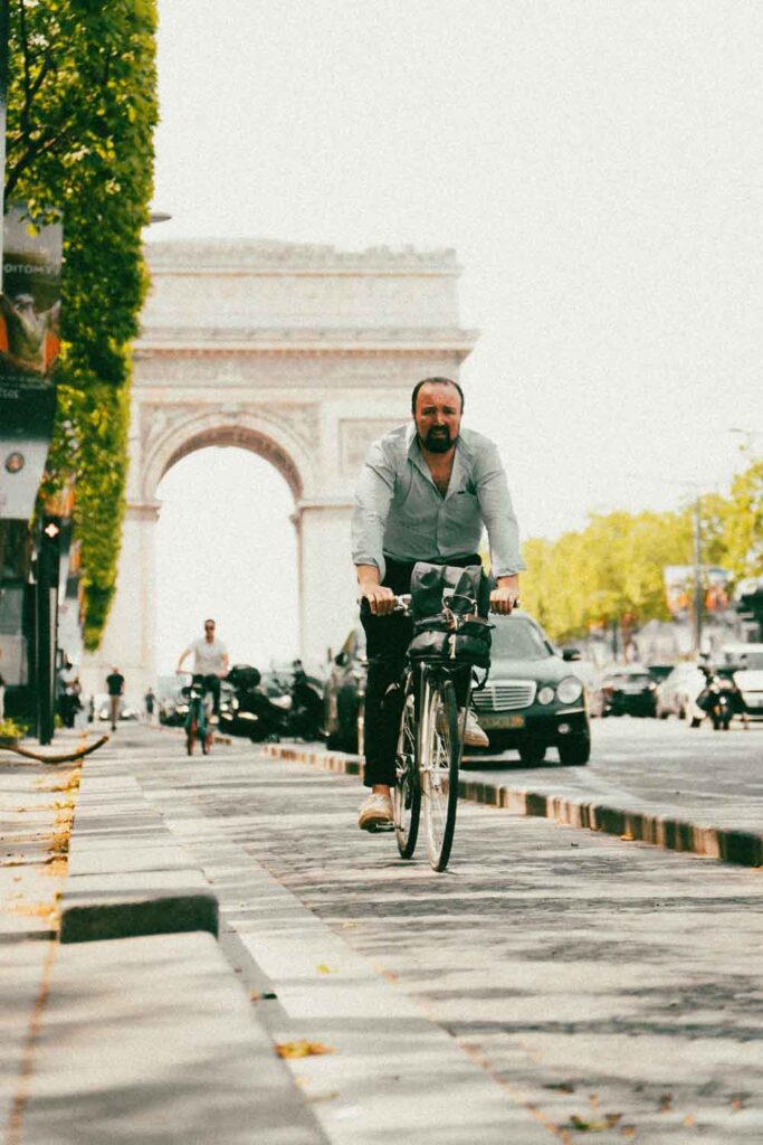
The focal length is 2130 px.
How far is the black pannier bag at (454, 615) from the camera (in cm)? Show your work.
Edges: (450, 565), (451, 665)
Actual size ≈ 35.4 cm
Apparent size = sqrt((451 - 450)^2 + (665 - 565)^2) = 100 px
Distance from the camera = focal length * actual size / apparent size = 2130 * 35.4 / 100 = 754.0 cm
